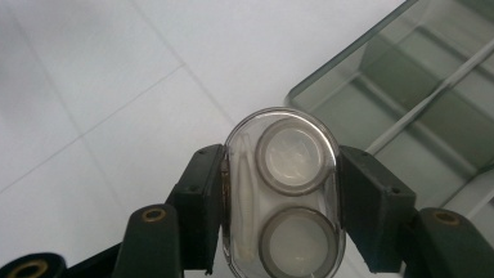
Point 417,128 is 0.0 cm above the work surface.
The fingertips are 6.3 cm off the work surface.
